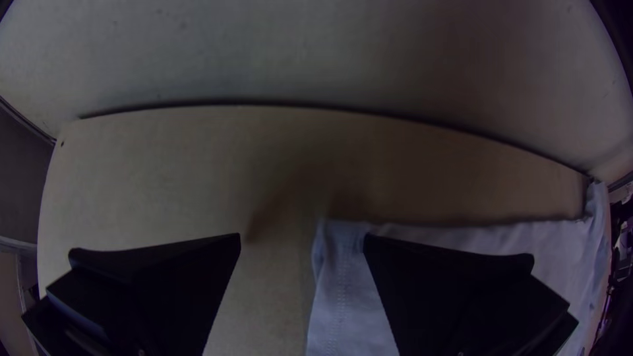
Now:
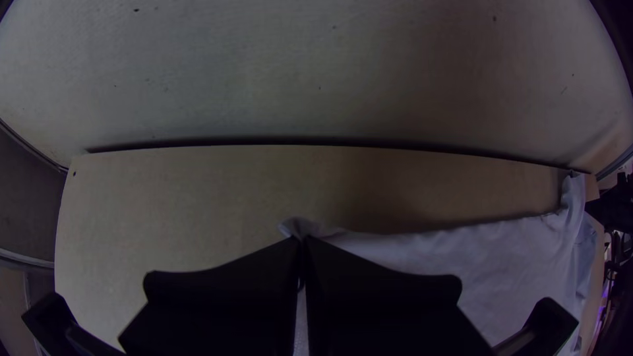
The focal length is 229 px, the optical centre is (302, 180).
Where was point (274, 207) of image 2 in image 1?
[321, 190]
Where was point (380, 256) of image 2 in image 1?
hidden
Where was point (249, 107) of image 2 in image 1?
[293, 56]
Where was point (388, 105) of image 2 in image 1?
[458, 77]
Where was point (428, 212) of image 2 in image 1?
[488, 207]
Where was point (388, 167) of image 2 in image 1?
[450, 151]
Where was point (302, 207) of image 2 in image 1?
[358, 192]
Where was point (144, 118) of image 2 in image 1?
[148, 70]
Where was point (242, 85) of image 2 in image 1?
[291, 24]
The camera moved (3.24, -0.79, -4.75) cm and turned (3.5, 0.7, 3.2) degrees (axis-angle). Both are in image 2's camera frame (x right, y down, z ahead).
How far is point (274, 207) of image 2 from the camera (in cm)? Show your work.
In image 1: (321, 190)
Lens distortion: small
Corrected for the turn = (321, 190) rotated by (-3.5, -0.7, -3.2) degrees = (319, 203)
Parallax in x = 319 - 274 = 45 px
Pixels from centre = 319 - 302 = 17 px
Depth = (focal length · move right - pixels from centre · move ahead) / parallax = (229 · 3.24 - 17 · (-4.75)) / 45 = (741.96 - (-80.75)) / 45 = 822.71 / 45 = 18.3 cm
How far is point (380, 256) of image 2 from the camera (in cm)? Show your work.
In image 1: hidden, so can't triangulate
Depth by eye ≈ 15.8 cm
